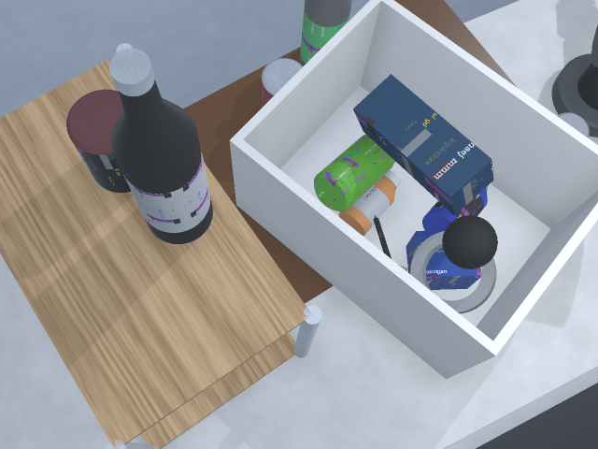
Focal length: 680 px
From the camera's point of view, is the ball at (470, 242) or the bottle at (372, 203) farther away?
Answer:
bottle
distance the bottle at (372, 203) and the point at (506, 250)
Measure in mm.
Answer:
222
Identify the one closer to the camera: the box at (424, 144) or the point at (320, 113).
Answer:
box at (424, 144)
How far does the camera sit from the jar at (351, 174) (mm)?
Answer:
932
Would you say the point at (87, 383) is behind the point at (242, 440), depth-wise, from the camera's view? Yes or no?
Answer:
no
So how far away from us is the point at (227, 413) in this picture (mm)?
Answer:
935
Is it the point at (397, 205) or the point at (209, 37) that's closer to the camera?
Answer:
point at (397, 205)
Give me the range from the camera to the point at (506, 250). Measure in mm.
Answer:
1032
